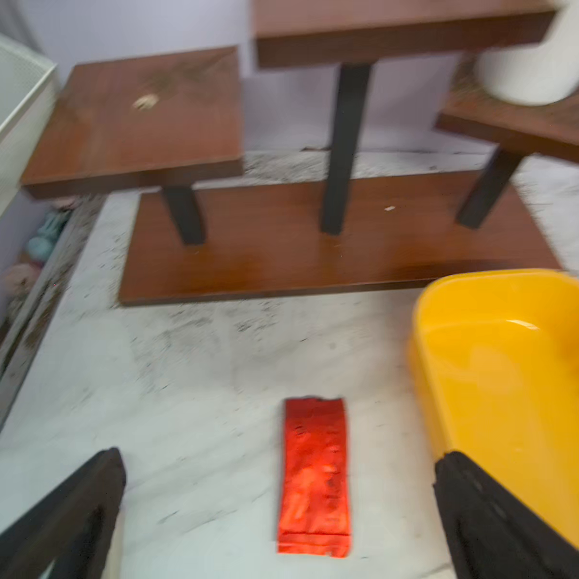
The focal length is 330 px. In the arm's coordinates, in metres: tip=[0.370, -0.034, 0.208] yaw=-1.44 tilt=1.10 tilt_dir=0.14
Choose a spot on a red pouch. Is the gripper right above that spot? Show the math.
Red pouch: pixel (313, 475)
Spot straight below the gripper: (292, 513)
Offset right in the picture ≈ 0.017 m
Offset up in the picture ≈ 0.022 m
Picture right, in the arm's axes = (cos(yaw), sin(yaw)) = (cos(-1.44), sin(-1.44)) = (0.130, -0.991)
Picture up, in the arm's axes = (-sin(yaw), cos(yaw)) = (0.991, 0.130)
Move = offset right × picture right + offset up × picture up = 0.017 × (0.130, -0.991) + 0.022 × (0.991, 0.130) = (0.024, -0.014) m
Target = tip + move = (0.370, -0.034) + (0.024, -0.014) = (0.394, -0.048) m
Length of the move = √(0.024² + (-0.014)²) = 0.028 m
Lined up (within 0.02 m)? 0.028 ≥ 0.02, so no
